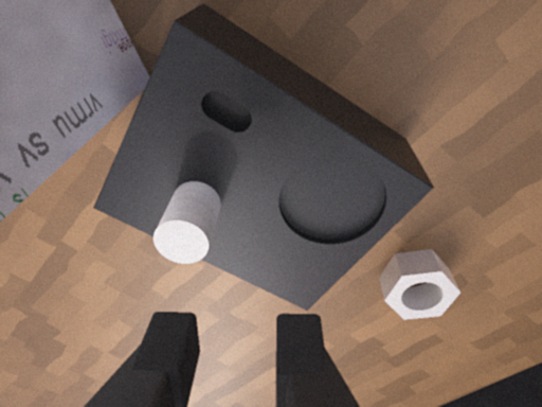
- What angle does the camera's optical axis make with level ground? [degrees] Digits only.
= 56
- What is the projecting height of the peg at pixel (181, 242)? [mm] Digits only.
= 23
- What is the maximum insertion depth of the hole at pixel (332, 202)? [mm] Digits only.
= 3
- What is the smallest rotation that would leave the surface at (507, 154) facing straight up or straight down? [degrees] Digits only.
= 0
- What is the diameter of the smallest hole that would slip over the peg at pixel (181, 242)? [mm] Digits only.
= 17
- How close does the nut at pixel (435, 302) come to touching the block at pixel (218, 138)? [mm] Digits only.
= 40
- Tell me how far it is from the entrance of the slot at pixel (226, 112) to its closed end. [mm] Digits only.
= 5
